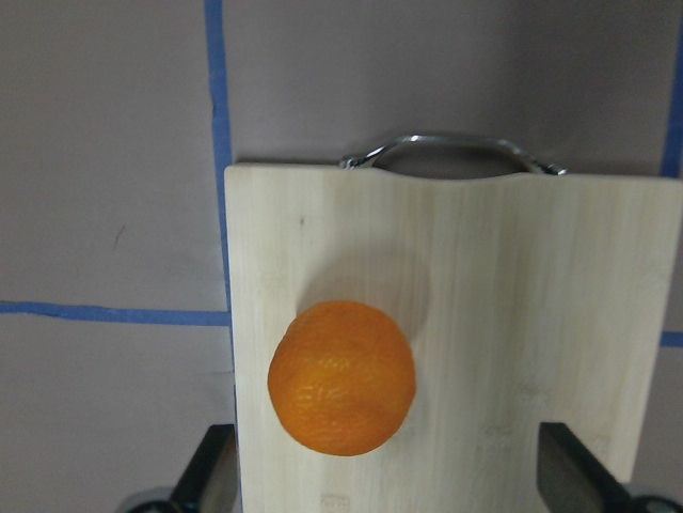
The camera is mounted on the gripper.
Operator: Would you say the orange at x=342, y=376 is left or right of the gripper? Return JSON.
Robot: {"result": "left"}
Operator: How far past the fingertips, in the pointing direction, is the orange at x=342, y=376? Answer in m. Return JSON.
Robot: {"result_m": 0.063}
